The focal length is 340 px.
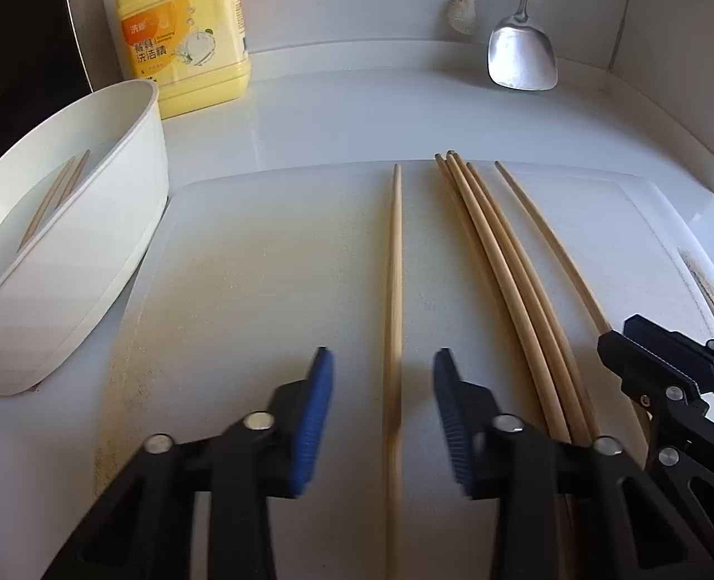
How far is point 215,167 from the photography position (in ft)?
0.776

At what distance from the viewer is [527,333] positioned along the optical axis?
12.3 cm

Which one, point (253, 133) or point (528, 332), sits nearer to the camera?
point (528, 332)

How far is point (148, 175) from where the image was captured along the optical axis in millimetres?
167

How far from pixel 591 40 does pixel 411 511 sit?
603 millimetres

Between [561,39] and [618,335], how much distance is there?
1.562 ft

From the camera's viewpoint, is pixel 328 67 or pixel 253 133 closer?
pixel 253 133

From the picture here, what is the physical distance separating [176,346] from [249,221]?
82mm

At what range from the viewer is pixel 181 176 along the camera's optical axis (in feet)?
0.769

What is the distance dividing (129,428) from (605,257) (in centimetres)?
25.9

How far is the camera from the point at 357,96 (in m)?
0.305

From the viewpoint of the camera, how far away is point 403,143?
24.3 cm

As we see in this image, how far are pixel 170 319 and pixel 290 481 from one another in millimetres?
117

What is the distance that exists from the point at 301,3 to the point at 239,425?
17.19 inches

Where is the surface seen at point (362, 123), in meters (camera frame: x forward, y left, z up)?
(0.266, -0.003, 0.141)

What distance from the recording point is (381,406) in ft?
0.401

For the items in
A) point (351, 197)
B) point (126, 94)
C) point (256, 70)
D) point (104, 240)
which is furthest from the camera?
point (256, 70)

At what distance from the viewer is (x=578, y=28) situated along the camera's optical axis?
0.307 m

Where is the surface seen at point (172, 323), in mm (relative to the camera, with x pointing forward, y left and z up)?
(148, 89, -17)

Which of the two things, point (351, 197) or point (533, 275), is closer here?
point (533, 275)

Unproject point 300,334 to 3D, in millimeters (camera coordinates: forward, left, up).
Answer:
(142, 24, -19)

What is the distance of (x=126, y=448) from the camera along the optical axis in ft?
0.365

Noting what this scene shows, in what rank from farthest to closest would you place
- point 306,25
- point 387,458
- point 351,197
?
point 306,25 > point 351,197 > point 387,458
